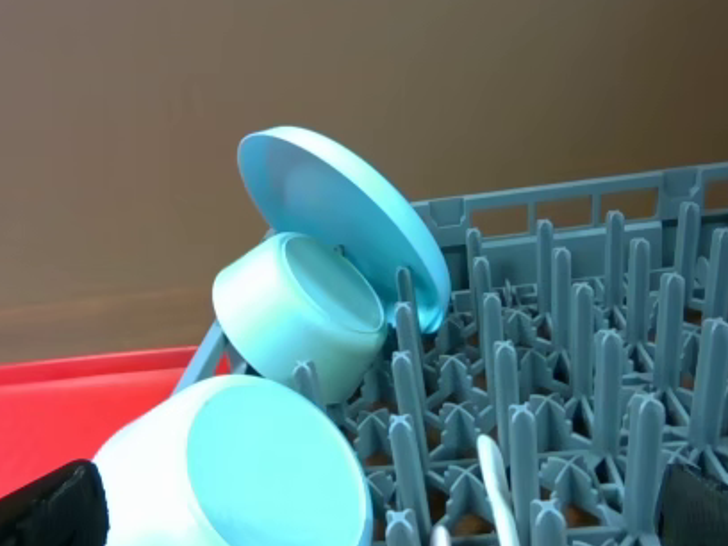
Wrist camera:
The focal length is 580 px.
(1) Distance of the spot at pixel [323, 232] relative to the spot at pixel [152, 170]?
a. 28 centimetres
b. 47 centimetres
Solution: a
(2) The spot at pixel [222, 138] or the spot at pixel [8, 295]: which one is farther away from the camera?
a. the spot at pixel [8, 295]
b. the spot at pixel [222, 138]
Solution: a
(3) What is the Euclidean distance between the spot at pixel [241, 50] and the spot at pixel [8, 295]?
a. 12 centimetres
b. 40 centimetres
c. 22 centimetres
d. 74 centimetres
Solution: b
